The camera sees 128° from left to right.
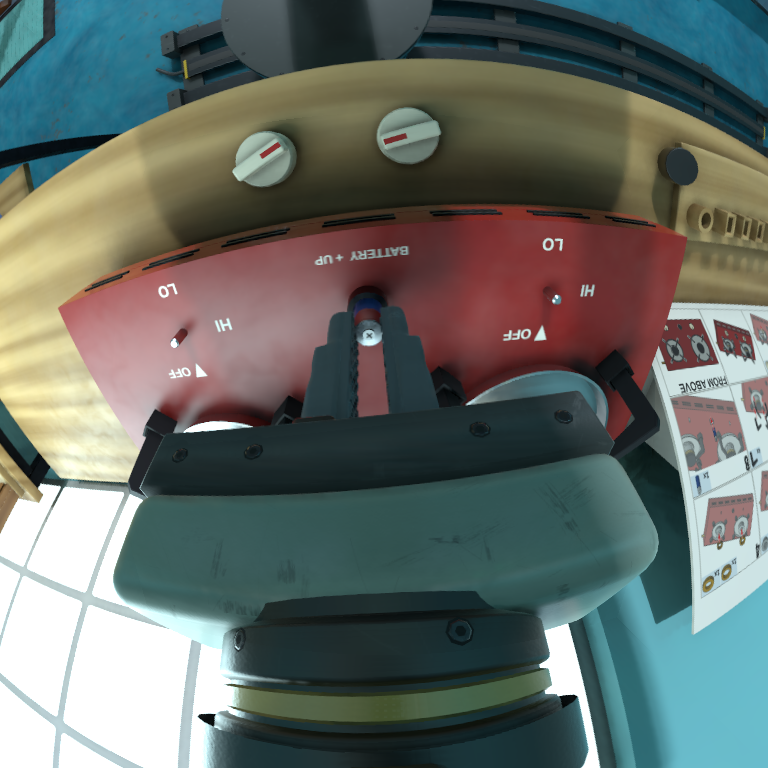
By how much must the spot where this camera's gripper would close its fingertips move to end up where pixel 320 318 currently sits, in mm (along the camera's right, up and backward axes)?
(-28, 10, -26)

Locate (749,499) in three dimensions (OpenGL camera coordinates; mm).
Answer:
(337, -107, -175)

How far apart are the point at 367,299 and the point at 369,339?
2.6 centimetres

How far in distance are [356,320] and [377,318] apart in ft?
0.033

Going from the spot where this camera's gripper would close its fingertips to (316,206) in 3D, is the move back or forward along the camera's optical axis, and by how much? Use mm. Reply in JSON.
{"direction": "forward", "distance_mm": 49}

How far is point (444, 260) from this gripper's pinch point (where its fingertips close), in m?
0.055

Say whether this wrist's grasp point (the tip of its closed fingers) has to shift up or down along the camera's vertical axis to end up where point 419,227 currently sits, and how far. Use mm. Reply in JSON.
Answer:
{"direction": "up", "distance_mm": 51}

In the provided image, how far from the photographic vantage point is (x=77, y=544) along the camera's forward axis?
341mm

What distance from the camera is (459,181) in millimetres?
203

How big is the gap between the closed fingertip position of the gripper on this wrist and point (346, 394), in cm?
6.2

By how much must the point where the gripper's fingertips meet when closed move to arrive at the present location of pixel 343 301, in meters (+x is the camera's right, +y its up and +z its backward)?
(-0.015, 0.018, -0.021)

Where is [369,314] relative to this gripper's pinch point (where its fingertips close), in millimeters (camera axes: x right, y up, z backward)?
(1, 5, 4)

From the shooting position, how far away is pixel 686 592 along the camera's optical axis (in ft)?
0.686

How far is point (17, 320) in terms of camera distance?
226mm

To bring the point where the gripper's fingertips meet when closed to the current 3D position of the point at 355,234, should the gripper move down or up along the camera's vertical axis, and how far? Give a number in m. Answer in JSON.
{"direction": "up", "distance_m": 0.047}

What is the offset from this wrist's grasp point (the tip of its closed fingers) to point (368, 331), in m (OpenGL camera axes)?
(0.000, -0.003, 0.007)

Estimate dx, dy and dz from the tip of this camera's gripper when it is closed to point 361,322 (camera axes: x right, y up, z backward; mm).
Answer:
(-3, 1, 8)

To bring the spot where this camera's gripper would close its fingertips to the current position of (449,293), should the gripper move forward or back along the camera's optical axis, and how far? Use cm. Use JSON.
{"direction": "forward", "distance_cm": 2.0}

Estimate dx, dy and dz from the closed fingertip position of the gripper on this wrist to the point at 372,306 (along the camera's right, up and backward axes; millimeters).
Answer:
(2, 11, -4)

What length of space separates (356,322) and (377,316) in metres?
0.010
